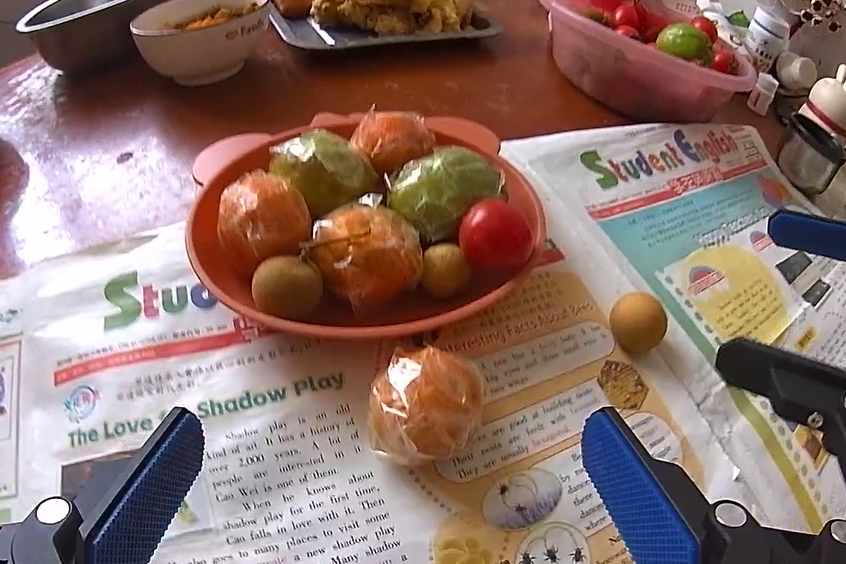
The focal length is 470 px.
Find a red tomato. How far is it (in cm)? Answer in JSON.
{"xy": [494, 235], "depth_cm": 17.6}
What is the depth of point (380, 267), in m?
0.174
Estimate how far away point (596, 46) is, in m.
0.294
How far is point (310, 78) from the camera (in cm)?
33.6
